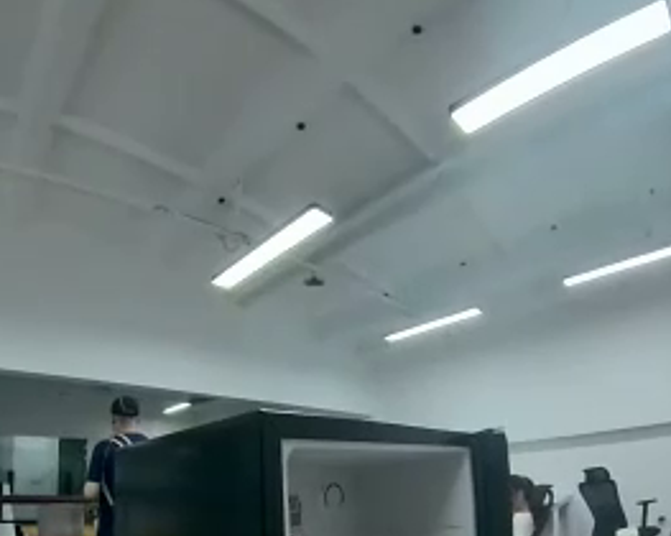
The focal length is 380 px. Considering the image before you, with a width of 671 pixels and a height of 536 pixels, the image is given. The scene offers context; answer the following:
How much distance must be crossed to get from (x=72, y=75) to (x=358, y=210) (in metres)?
2.659

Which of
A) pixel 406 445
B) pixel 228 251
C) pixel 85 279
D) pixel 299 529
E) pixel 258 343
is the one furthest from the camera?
pixel 258 343

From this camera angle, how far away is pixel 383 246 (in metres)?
4.431

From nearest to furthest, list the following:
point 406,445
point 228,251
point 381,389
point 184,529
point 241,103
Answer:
point 184,529, point 406,445, point 241,103, point 228,251, point 381,389

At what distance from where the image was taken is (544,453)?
4.376 m

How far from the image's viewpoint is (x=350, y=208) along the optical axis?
3994mm

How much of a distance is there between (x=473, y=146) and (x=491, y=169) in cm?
33.5

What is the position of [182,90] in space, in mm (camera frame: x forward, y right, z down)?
(2721, -1001, -1340)

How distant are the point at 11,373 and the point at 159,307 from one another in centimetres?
167.2

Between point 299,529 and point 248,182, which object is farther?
point 248,182

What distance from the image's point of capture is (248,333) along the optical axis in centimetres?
456.1

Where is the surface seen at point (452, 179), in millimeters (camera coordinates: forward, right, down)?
(3678, 1029, -785)

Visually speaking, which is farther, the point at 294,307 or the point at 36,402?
the point at 294,307

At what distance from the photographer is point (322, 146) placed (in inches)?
132.69

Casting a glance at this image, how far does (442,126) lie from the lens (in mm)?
3206

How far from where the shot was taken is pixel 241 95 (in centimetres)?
286.5

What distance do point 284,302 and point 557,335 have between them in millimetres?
3426

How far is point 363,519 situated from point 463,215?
3.832m

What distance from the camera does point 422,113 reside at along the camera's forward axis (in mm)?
3096

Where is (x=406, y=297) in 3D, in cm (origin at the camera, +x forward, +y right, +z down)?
(533.6, 93.5, 36.3)

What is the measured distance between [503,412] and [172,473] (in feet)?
17.303

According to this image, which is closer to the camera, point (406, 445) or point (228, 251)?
point (406, 445)

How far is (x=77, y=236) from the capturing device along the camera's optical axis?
3381 millimetres
